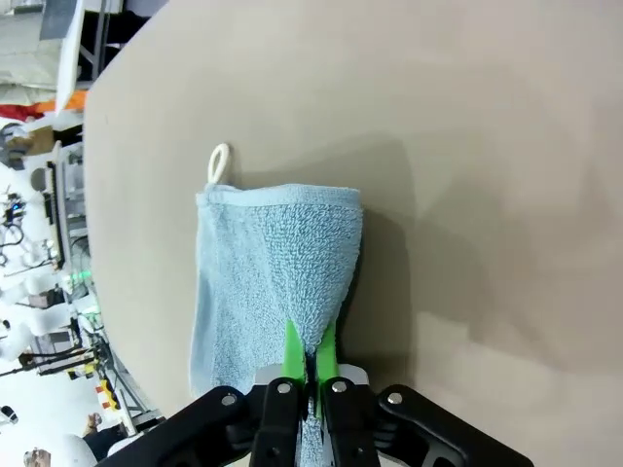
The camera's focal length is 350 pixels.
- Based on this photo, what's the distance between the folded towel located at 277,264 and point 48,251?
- 419.3 cm
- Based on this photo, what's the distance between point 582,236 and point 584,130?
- 3.9 cm
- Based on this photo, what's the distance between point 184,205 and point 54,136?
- 480.4 cm
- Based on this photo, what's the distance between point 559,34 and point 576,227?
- 7.3 cm
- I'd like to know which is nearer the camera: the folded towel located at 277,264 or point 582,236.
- point 582,236
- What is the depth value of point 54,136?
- 358.2 cm
